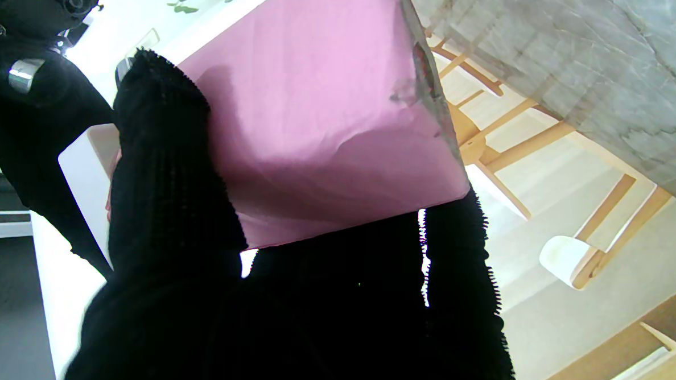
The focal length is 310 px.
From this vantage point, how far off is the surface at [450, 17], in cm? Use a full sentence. The surface at [450, 17] is at a depth of 42.0 cm.
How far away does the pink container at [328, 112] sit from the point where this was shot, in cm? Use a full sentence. From the viewpoint of this photo, the pink container at [328, 112] is 7.2 cm away.
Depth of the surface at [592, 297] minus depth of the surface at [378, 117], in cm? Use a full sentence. Along the optical axis, the surface at [592, 297] is offset behind the surface at [378, 117] by 25.9 cm.
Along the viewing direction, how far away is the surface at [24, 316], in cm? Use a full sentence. Along the camera's viewing axis, the surface at [24, 316] is 213.1 cm out.
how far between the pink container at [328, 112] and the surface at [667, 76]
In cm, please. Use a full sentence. The distance separating the pink container at [328, 112] and the surface at [667, 76] is roughly 26.7 cm.
